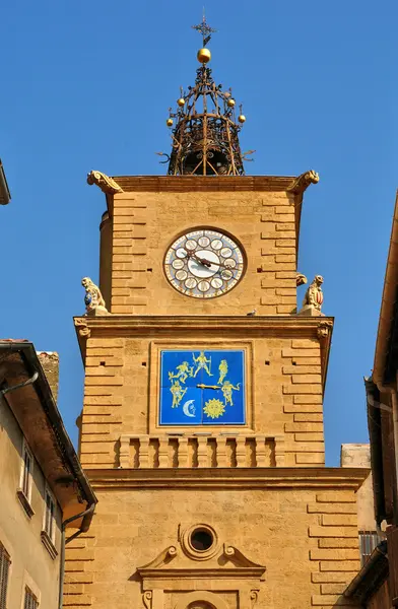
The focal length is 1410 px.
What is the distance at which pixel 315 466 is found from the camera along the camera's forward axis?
95.5 feet

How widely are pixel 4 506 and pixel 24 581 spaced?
1.63m

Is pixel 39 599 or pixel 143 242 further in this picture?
pixel 143 242

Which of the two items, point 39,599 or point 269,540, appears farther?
point 269,540

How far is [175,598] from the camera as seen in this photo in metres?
27.7

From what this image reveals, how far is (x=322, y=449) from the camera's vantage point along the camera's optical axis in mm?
29562

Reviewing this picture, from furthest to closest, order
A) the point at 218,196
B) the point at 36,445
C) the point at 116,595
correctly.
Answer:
the point at 218,196 → the point at 116,595 → the point at 36,445

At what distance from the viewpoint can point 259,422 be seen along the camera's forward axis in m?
29.8

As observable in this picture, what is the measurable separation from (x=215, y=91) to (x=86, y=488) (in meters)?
17.1

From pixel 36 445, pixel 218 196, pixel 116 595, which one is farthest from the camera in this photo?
pixel 218 196

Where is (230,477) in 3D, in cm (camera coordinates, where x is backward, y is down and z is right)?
(-2877, 352, 65)

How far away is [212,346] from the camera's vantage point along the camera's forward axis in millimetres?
30547

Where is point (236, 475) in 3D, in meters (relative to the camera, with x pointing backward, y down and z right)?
(-28.80, 3.49, 0.76)

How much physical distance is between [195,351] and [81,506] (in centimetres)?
714

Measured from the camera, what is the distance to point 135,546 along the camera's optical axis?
92.4 ft

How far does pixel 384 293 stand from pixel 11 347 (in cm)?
483

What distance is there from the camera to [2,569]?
18781 mm

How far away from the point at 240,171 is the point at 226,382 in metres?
8.06

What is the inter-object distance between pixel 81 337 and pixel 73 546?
16.2ft

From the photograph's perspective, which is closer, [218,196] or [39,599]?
[39,599]

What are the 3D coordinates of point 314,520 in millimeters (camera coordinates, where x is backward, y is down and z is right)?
(-28453, 4344, 2320)

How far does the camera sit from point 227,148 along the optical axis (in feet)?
119

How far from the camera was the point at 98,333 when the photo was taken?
30828 mm
